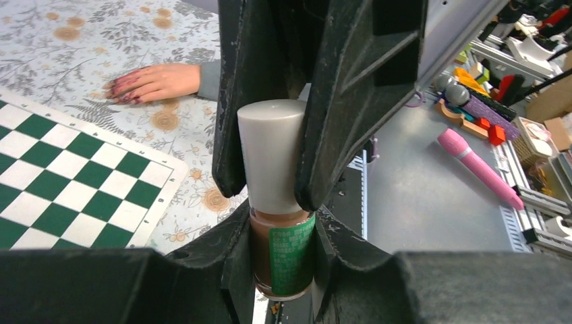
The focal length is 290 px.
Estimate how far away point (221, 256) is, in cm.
7.4
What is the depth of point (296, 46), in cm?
12.6
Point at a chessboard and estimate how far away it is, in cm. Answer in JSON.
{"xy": [68, 190], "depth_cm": 38.9}
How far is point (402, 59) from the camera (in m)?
0.115
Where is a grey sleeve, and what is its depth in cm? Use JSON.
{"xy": [210, 80], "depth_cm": 53.5}
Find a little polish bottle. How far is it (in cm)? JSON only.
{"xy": [283, 253], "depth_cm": 10.5}
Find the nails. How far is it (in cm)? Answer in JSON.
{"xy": [124, 94], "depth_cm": 48.5}
